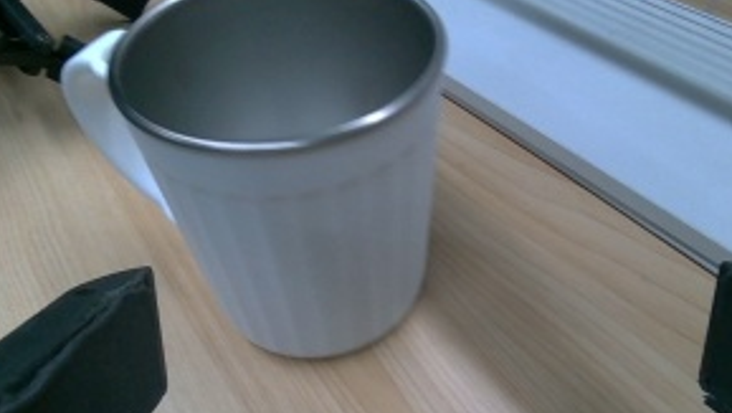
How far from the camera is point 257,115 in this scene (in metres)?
0.195

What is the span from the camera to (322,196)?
131 millimetres

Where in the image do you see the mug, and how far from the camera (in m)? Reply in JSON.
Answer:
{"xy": [282, 153], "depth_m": 0.119}

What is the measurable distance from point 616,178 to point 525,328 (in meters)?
0.081

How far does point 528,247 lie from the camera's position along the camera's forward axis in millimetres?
223

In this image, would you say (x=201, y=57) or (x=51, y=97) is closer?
(x=201, y=57)

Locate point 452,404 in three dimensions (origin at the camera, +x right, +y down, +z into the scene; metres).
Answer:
(0.029, 0.066, 0.179)

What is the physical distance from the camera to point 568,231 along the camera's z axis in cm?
22.8

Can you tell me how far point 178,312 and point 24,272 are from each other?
0.241 ft

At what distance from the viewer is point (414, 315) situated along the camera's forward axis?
0.203m

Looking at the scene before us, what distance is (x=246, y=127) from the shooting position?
0.195 metres

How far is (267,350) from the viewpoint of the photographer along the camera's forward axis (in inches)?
7.74

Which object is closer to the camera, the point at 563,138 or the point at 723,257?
the point at 723,257

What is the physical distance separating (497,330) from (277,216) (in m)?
0.103

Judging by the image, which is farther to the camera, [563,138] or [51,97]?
[51,97]

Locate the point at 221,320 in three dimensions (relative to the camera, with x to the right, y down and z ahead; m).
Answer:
(-0.054, 0.043, 0.207)

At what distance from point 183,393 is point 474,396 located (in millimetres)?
99

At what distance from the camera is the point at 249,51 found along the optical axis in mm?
184
